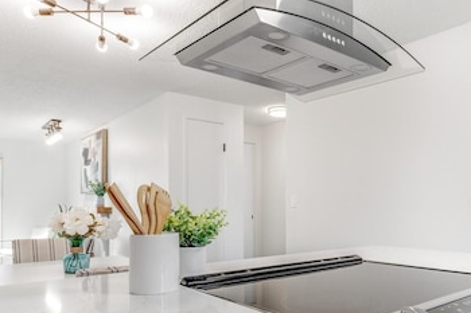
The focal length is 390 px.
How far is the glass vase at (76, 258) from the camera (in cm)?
205.1
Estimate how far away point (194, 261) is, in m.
1.133
